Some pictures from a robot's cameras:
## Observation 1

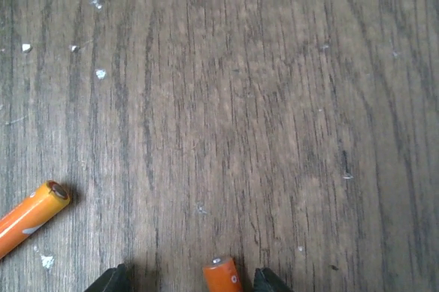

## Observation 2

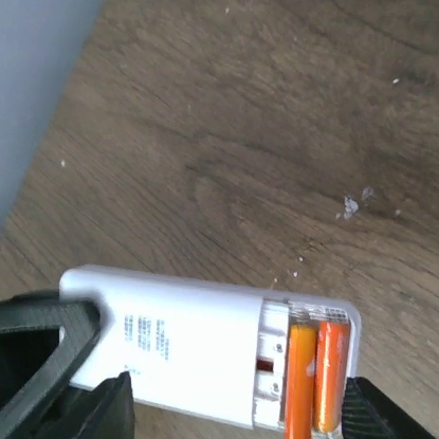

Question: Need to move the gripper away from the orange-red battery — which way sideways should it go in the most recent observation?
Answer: left

